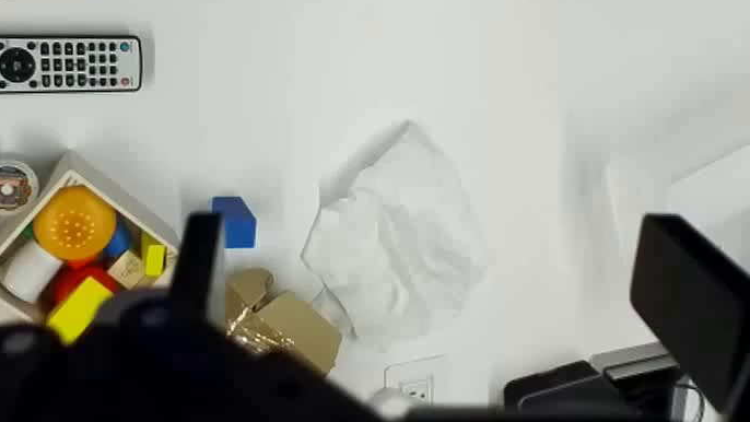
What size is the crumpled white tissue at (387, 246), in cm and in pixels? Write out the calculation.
Physical size: about 18.0 cm
Opposite edges: (322, 290), (467, 194)
Size in pixels = sqrt((467 - 322)^2 + (290 - 194)^2) = 174 px
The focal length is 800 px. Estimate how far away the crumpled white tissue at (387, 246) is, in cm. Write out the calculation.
Distance from the camera = focal length * physical size / size in pixels = 800 * 18.0 / 174 = 82.8 cm
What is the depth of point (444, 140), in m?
0.814
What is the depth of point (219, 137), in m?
0.743
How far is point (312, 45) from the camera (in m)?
0.743
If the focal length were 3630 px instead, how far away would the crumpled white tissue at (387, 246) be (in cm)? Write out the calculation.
Distance from the camera = focal length * physical size / size in pixels = 3630 * 18.0 / 174 = 375.5 cm
